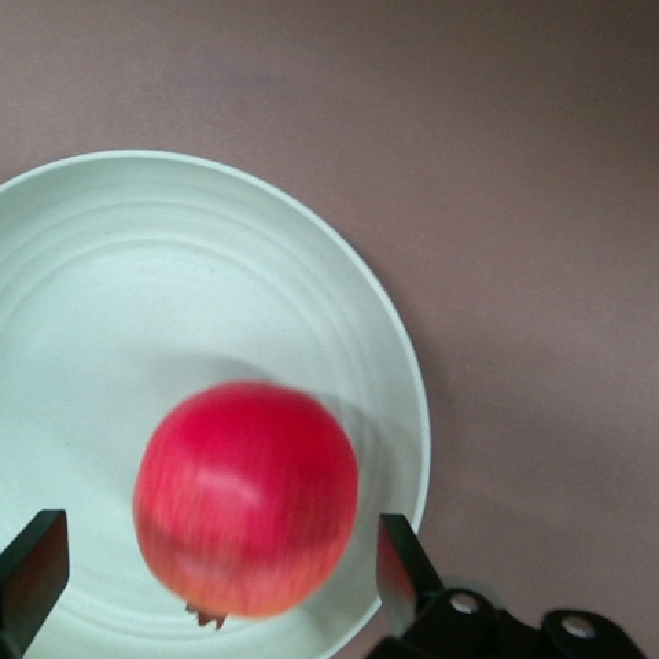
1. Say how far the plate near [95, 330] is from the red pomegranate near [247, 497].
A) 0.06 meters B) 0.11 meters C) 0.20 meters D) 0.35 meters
B)
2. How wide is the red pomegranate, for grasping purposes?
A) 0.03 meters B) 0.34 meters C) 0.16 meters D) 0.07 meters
D)
